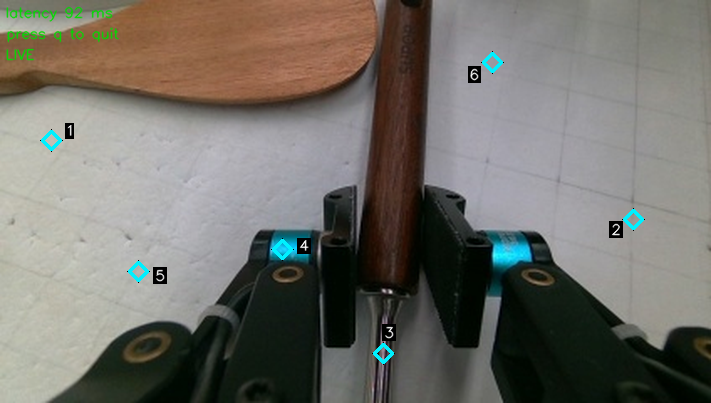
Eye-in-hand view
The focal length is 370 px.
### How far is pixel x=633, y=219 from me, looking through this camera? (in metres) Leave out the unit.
0.115

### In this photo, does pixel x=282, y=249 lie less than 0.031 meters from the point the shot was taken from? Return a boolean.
False

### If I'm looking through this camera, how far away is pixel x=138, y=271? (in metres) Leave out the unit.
0.111

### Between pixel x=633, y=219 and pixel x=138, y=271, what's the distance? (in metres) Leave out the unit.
0.155

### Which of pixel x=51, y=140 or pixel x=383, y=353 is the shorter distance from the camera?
pixel x=383, y=353

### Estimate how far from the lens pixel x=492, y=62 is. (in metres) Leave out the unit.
0.140

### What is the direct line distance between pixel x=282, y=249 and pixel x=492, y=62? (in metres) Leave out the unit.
0.113

